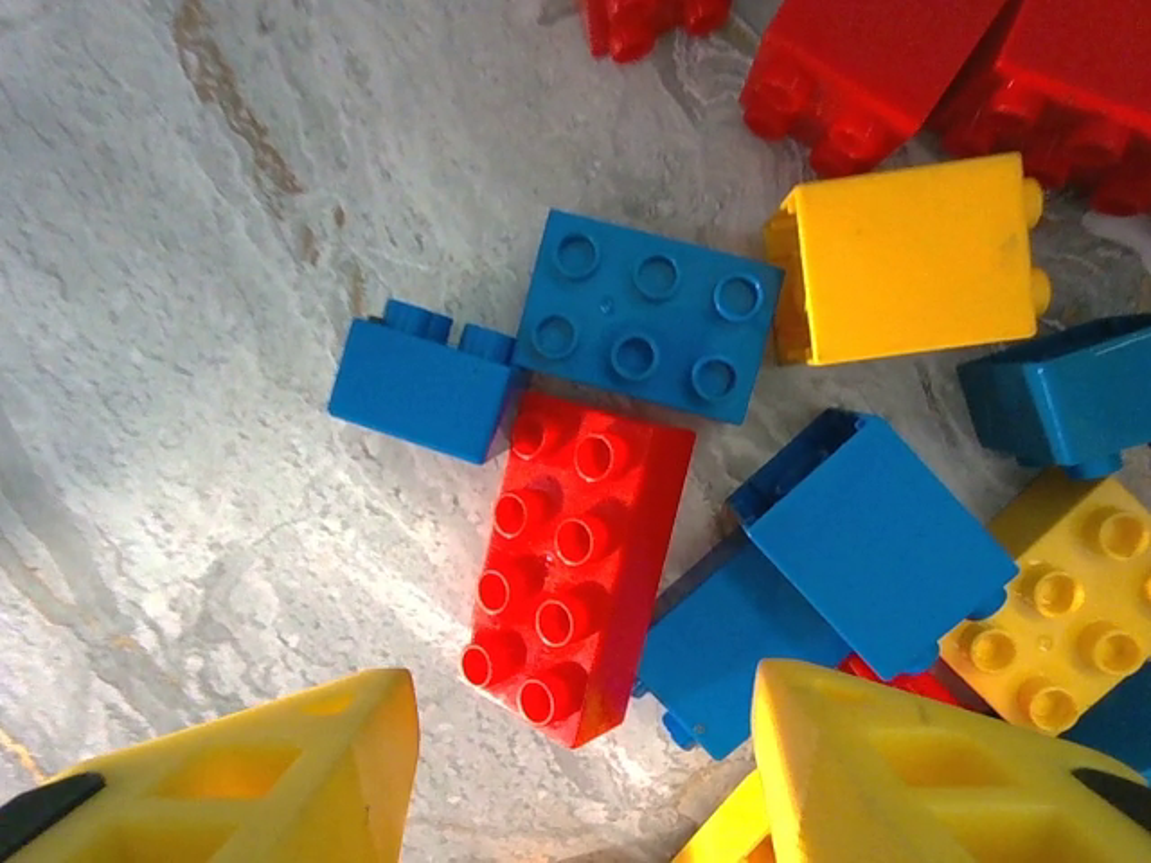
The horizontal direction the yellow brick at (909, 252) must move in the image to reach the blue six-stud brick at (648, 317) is left.
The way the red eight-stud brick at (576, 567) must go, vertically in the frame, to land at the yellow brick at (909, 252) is up.
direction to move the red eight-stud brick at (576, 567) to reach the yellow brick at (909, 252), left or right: right
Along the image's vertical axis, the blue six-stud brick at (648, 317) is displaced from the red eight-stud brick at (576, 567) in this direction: up.
